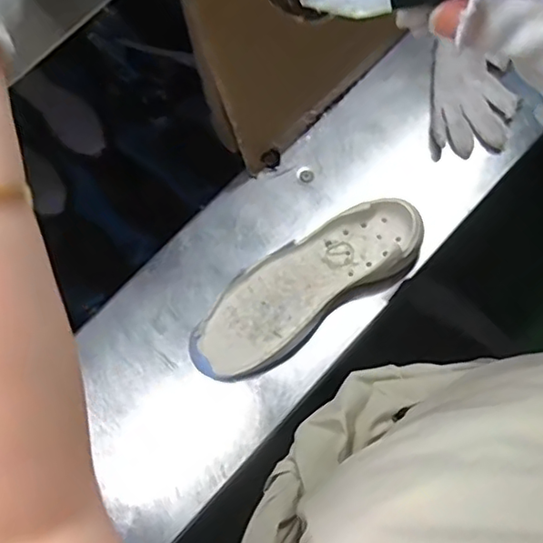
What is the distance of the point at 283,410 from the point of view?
63.0cm

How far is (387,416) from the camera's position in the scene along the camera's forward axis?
0.45 meters

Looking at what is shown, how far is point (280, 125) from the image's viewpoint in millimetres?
686

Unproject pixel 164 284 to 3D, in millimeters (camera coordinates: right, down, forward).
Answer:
(-122, 15, 681)

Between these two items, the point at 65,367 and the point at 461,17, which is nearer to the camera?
the point at 461,17

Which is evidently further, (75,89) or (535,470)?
(75,89)

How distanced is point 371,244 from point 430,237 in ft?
0.30

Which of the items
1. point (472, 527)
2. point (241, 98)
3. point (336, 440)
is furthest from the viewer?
point (241, 98)

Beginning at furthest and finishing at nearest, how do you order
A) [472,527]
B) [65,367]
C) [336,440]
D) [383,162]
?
[383,162] → [336,440] → [65,367] → [472,527]

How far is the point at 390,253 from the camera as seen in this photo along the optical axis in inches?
24.75

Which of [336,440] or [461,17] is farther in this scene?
[336,440]

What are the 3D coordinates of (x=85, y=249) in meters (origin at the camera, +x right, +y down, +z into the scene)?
(-0.233, -0.027, 0.757)

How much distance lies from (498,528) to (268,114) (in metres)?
0.54

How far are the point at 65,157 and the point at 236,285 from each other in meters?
0.29

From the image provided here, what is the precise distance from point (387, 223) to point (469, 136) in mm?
153

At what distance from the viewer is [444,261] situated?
20.66 inches

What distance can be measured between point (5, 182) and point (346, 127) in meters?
0.54

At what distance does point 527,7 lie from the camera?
0.733ft

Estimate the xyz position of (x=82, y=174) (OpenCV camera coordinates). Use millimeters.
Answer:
(-238, -123, 766)

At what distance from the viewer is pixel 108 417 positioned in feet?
2.10

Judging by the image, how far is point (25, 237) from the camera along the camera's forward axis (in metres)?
0.25

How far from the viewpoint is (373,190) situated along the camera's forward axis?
69.4cm

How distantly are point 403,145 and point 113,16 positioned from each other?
0.47 metres
